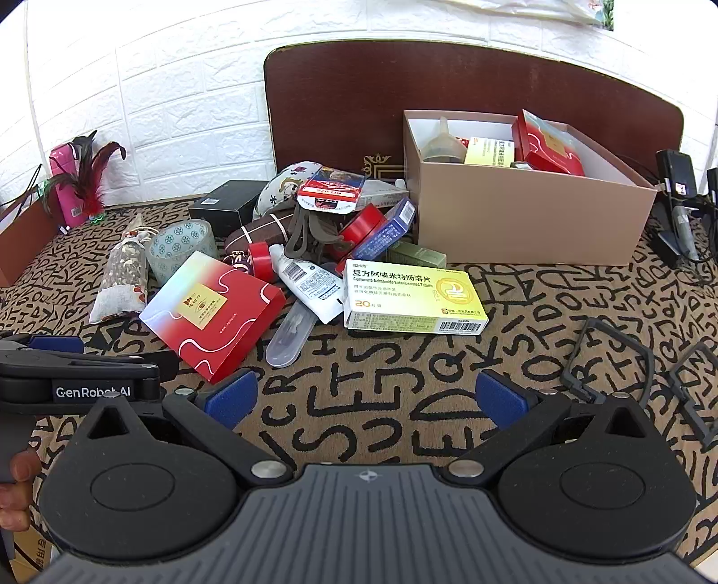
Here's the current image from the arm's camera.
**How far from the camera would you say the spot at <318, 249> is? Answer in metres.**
0.344

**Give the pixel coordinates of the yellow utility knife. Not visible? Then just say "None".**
None

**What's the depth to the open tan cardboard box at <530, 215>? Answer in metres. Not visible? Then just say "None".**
0.325

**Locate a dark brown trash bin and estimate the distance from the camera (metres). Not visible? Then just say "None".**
None

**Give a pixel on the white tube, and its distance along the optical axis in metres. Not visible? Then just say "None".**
<310, 280>, 0.323 metres

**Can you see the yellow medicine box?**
Yes.

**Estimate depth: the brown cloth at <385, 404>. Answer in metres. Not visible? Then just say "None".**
0.238

